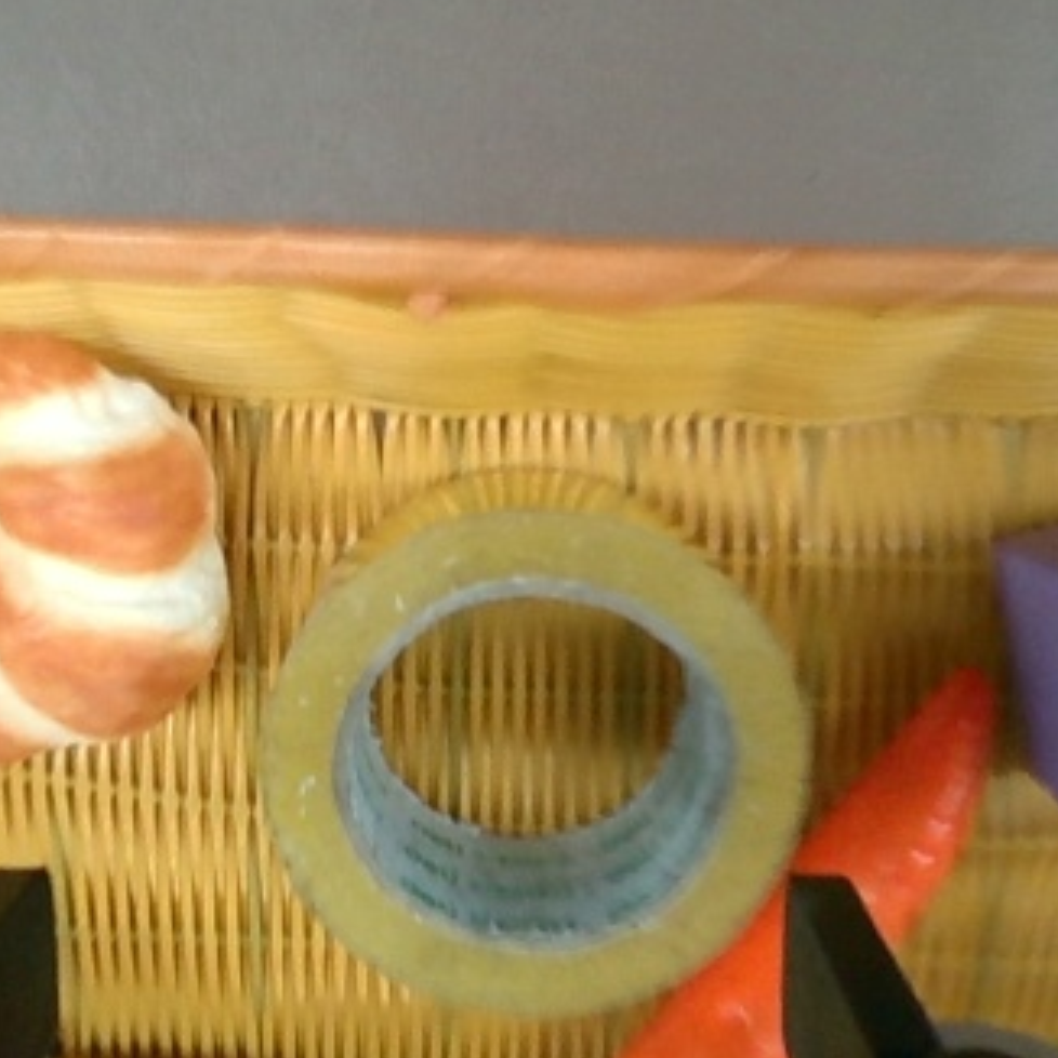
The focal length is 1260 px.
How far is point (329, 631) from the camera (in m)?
0.253
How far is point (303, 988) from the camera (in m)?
0.317
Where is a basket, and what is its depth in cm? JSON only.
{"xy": [845, 420], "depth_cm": 29.5}
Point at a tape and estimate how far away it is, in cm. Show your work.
Location: (585, 916)
Opposite edges: (322, 598), (747, 918)
Span in the image = sqrt((747 - 322)**2 + (918 - 598)**2) = 532 px
Physical span ~ 11.2 cm
Distance = focal length * physical span / span in the image = 1260 * 11.2 / 532 = 26.5 cm
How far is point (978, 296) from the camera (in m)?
0.234
